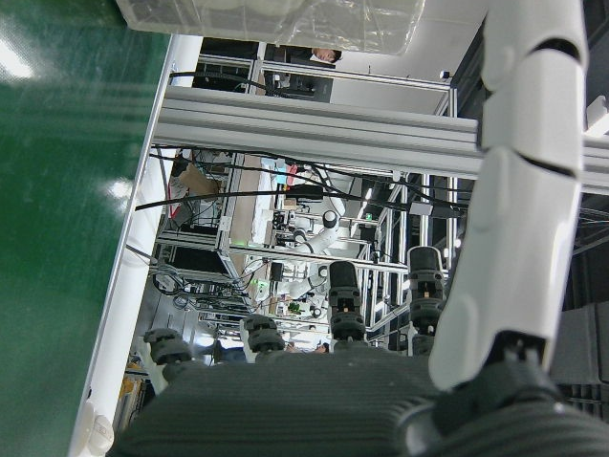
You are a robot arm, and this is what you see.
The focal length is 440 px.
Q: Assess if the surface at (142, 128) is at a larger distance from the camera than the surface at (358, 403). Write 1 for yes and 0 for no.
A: 1
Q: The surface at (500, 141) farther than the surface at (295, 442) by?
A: 2.5 cm
